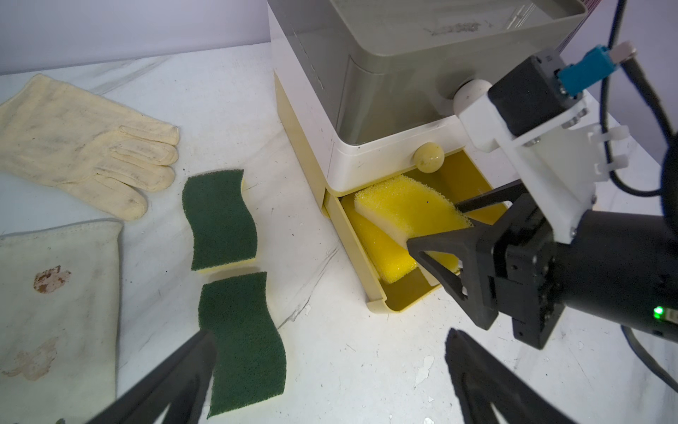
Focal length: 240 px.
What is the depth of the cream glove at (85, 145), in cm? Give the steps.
True size ≈ 14.0 cm
Endpoints: (67, 192), (104, 98)
Size in the image = sqrt((104 - 67)^2 + (192 - 98)^2) = 101 px
Distance from the camera = focal length * true size / size in the image = 240 * 14.0 / 101 = 33.3 cm
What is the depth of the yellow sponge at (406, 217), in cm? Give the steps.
True size ≈ 6.7 cm
Endpoints: (391, 237), (430, 188)
Size in the image = sqrt((430 - 391)^2 + (237 - 188)^2) = 63 px
Distance from the camera = focal length * true size / size in the image = 240 * 6.7 / 63 = 25.5 cm
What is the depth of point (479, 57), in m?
0.163
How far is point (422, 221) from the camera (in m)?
0.233
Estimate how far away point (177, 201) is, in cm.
30.5
